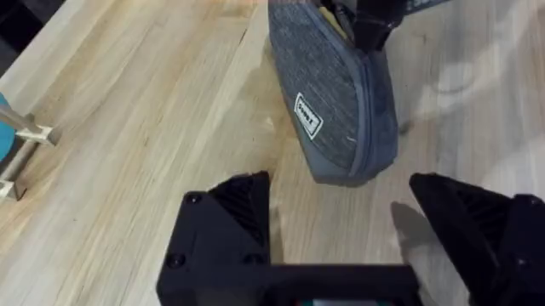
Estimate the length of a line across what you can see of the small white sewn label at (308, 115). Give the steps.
Real span ≈ 3.5 cm
Edges: (297, 95), (318, 133)
Span in the image = √((318 − 297)² + (133 − 95)²) = 43 px
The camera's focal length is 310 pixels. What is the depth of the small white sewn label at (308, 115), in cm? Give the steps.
Depth = focal length × real span ÷ span in the image = 310 × 3.5 ÷ 43 = 25.2 cm
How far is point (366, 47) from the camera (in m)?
0.18
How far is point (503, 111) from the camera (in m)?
0.29
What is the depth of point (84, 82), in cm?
39.2
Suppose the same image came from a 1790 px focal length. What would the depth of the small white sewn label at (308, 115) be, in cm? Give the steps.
Depth = focal length × real span ÷ span in the image = 1790 × 3.5 ÷ 43 = 145.7 cm
